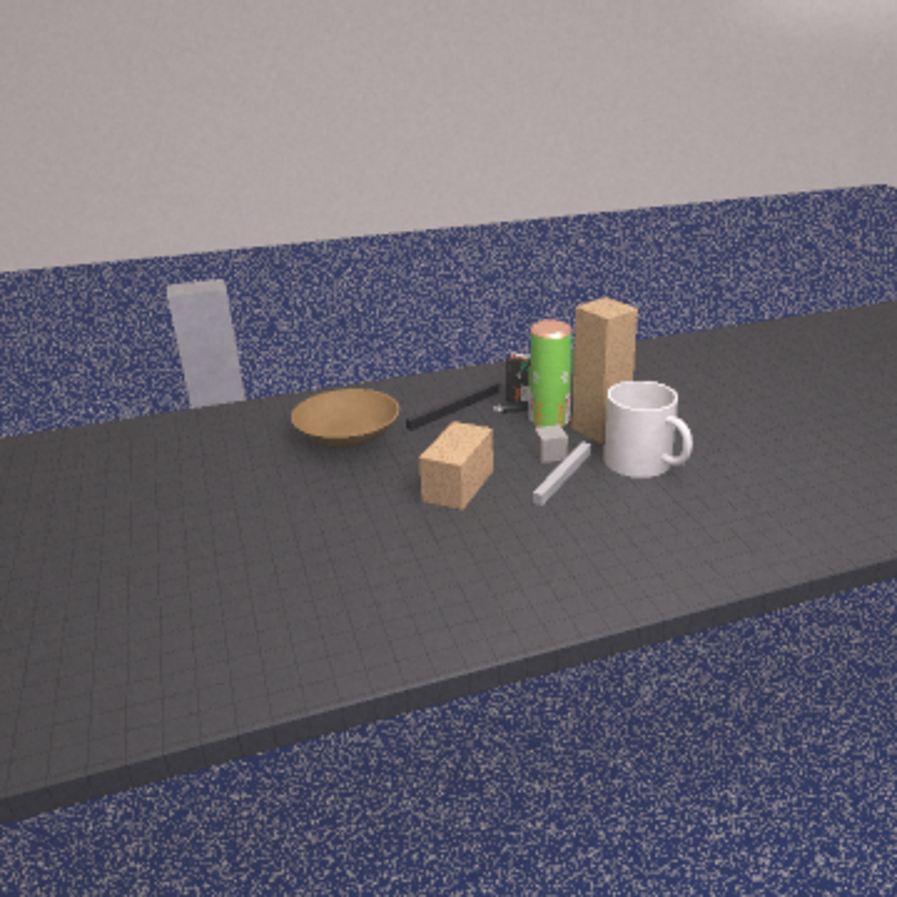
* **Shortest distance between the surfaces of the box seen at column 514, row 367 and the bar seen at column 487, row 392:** 1.9 centimeters
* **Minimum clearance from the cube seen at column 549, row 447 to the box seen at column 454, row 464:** 6.3 centimeters
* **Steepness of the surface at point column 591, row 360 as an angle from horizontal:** 90 deg
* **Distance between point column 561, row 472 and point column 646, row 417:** 11.7 centimeters
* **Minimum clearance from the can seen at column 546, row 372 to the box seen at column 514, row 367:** 2.5 centimeters
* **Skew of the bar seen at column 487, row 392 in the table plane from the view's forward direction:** 50 deg
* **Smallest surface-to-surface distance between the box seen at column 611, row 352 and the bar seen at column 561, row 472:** 2.9 centimeters
